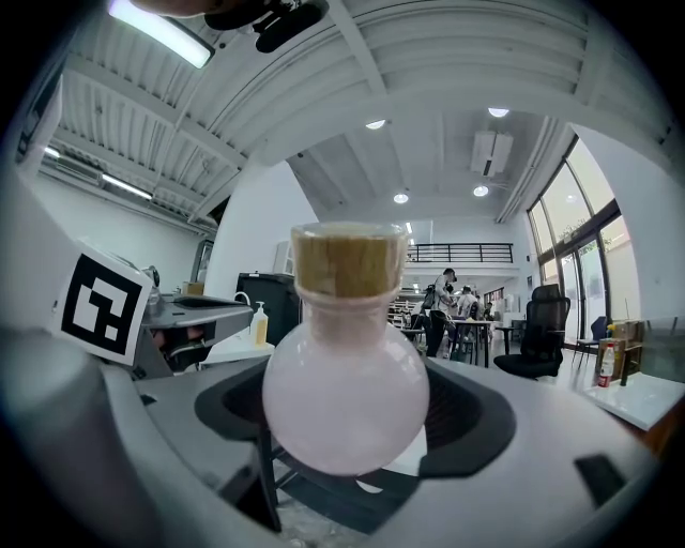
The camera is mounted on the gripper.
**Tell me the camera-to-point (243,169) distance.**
1.56 m.

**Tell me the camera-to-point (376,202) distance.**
6.46 m.

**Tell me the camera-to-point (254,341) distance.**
0.89 m.

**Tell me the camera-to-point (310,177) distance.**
5.63 m.

